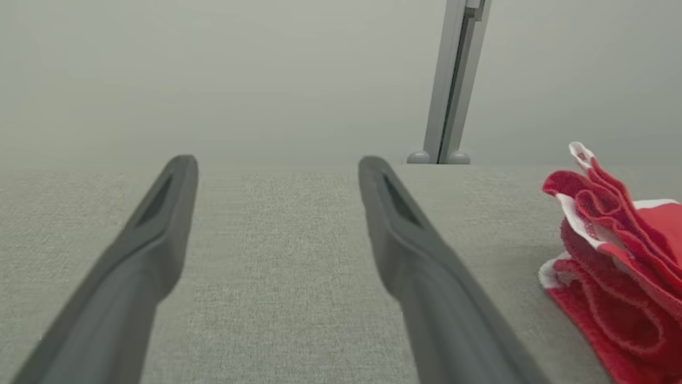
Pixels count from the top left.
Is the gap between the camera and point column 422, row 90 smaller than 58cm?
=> No
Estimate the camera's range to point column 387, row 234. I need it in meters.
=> 0.084
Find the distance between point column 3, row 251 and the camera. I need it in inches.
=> 12.0
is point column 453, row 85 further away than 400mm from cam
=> Yes
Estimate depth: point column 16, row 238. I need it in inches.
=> 12.5
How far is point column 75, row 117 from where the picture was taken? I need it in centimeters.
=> 70.8
